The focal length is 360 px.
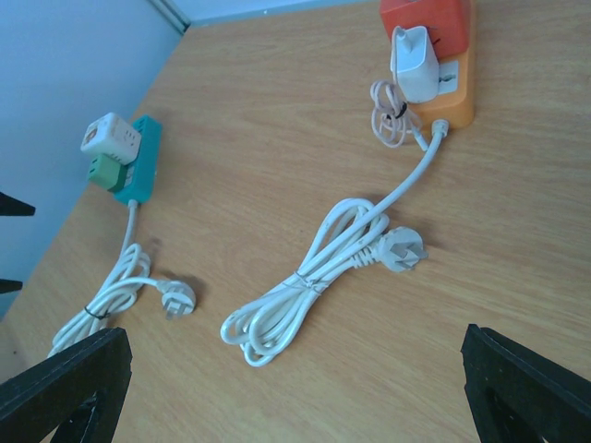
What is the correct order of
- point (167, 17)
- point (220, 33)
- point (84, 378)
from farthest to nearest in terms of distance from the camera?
point (167, 17)
point (220, 33)
point (84, 378)

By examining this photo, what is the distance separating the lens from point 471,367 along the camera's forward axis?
0.295ft

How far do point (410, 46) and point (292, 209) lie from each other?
18.3cm

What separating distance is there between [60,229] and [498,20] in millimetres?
735

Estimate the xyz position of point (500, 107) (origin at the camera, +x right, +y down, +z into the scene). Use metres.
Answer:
(0.174, -0.093, 0.301)

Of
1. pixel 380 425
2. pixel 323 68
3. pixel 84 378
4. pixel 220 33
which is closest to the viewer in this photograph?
pixel 84 378

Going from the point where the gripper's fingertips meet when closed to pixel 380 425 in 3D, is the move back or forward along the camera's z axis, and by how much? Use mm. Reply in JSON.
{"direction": "forward", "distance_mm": 155}

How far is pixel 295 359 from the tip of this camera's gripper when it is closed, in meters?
0.227

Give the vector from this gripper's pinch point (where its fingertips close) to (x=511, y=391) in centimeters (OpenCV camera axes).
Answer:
(4.4, 0.2, -2.2)

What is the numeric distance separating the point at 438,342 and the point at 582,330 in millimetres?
83

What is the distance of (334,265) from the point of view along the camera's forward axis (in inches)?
11.56

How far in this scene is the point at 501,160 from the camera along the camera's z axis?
28.2 centimetres

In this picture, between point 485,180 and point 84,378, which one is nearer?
point 84,378

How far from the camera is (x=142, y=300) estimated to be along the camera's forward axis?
17.64 inches

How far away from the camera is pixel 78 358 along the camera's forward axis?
74 mm

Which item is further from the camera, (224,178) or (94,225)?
(94,225)

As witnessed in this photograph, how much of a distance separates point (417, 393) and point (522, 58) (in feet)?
0.945

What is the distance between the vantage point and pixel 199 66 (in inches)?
25.10

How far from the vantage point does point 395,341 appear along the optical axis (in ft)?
0.881

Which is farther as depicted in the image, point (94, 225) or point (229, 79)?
point (94, 225)

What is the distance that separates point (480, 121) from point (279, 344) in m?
0.253

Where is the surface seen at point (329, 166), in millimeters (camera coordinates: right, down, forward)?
(37, -54, 376)

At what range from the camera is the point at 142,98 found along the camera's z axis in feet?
2.341

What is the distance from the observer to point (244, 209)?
1.374ft

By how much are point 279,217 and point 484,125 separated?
208 millimetres

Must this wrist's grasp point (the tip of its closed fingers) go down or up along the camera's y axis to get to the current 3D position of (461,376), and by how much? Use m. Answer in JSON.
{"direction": "down", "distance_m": 0.070}

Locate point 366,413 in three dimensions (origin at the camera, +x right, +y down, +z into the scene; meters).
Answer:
(0.052, 0.140, 0.258)
